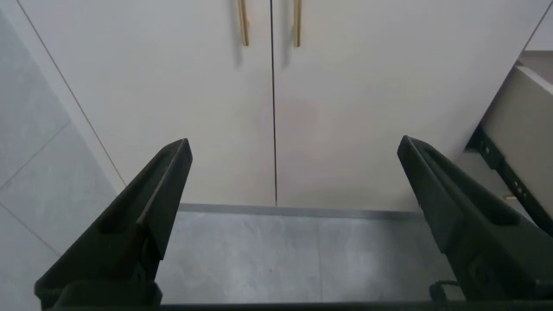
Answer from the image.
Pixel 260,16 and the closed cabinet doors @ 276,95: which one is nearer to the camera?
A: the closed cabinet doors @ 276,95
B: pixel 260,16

B: pixel 260,16

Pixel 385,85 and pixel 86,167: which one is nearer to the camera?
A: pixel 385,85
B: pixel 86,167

A: pixel 385,85

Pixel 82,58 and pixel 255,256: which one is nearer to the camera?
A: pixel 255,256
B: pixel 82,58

B: pixel 82,58

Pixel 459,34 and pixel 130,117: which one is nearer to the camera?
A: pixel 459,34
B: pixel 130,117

A: pixel 459,34

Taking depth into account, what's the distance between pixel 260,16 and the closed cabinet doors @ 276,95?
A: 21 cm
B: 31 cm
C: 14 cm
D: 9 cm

C: 14 cm

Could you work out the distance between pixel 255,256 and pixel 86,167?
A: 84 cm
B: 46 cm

B: 46 cm

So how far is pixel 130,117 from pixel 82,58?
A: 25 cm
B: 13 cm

B: 13 cm

